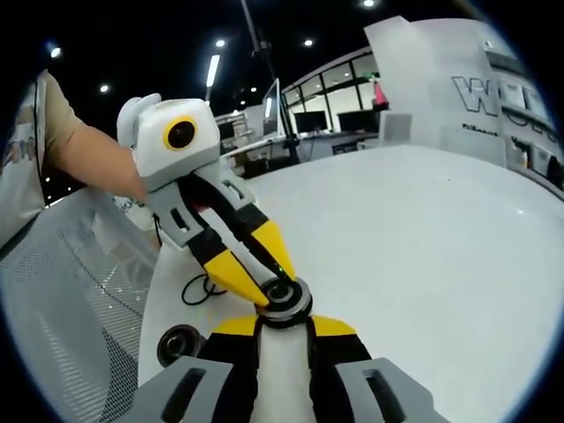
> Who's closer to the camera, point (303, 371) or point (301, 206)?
point (303, 371)
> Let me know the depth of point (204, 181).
14.6 centimetres
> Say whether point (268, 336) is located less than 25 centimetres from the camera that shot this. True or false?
true
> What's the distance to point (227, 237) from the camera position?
26.4 centimetres
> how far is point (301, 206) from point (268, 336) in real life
22.3 centimetres
